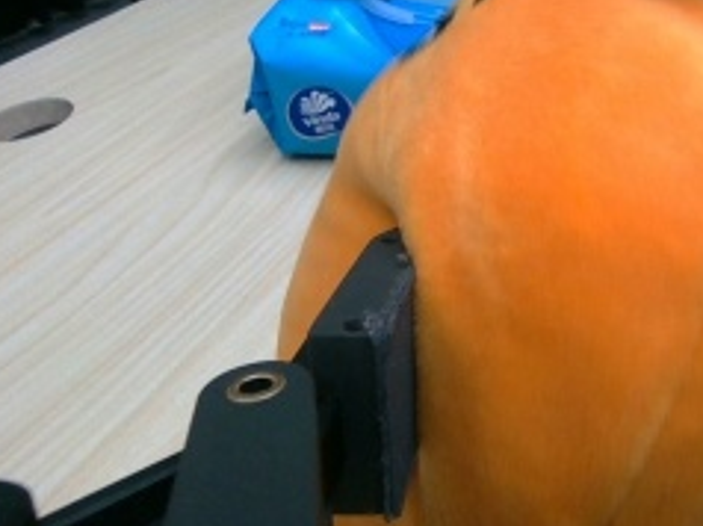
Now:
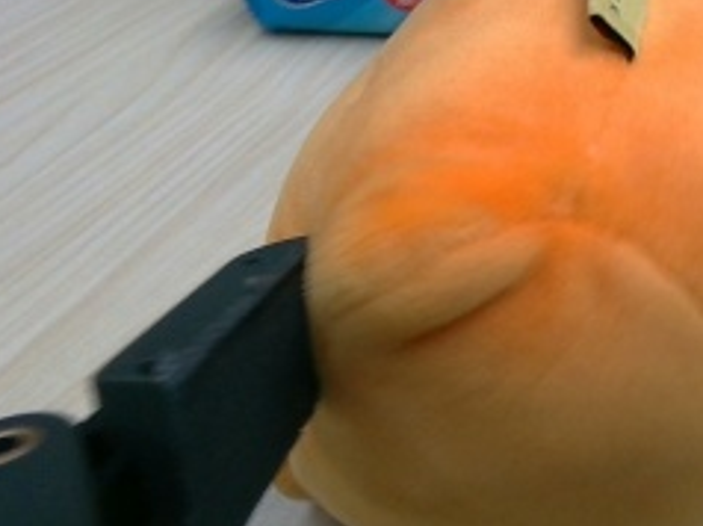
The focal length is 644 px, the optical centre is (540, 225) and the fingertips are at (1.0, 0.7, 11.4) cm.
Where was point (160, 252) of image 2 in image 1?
[202, 362]
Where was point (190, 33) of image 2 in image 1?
[222, 160]
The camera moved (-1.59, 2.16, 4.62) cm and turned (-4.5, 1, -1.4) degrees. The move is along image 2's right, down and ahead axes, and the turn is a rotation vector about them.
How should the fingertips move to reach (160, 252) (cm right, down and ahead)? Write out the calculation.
Same point in image 1: (202, 362)
Lens distortion: small
Without the rotation = (202, 362) rotated by (4.5, -1, 1.4) degrees = (189, 303)
Disparity in y = 303 − 252 = 51 px
Pixels from centre = 303 − 225 = 78 px
Depth = (focal length × move down − pixels from centre × move ahead) ÷ disparity = (644 × 2.16 − 78 × 4.62) ÷ 51 = (1391.04 − 360.36) ÷ 51 = 1030.68 ÷ 51 = 20.2 cm
Right of the camera = (x − centre x) × depth ÷ focal length = (160 − 540) × 20.2 ÷ 644 = -11.9 cm
Down from the camera = (y − centre y) × depth ÷ focal length = (252 − 225) × 20.2 ÷ 644 = 0.8 cm
From the fingertips = (right, down, depth) − fingertips = (-11.9, 0.8, 20.2) − (1.0, 0.7, 11.4) = (-12.9, 0.1, 8.8) cm
If I closed now, would that point be between the fingertips? no
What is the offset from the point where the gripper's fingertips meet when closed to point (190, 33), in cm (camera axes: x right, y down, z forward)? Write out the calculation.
Same point in image 1: (222, 160)
Lens distortion: small
Without the rotation = (222, 160) rotated by (4.5, -1, 1.4) degrees = (206, 99)
Disparity in y = 99 − 33 = 66 px
Pixels from centre = 99 − 225 = -126 px
Depth = (focal length × move down − pixels from centre × move ahead) ÷ disparity = (644 × 2.16 − (-126) × 4.62) ÷ 66 = (1391.04 − (-582.12)) ÷ 66 = 1973.16 ÷ 66 = 29.9 cm
Right of the camera ≈ -16.5 cm
Down from the camera ≈ -8.9 cm
From the fingertips = (right, down, depth) − fingertips = (-16.5, -8.9, 29.9) − (1.0, 0.7, 11.4) = (-17.5, -9.6, 18.5) cm
If I closed now, would that point be between the fingertips? no
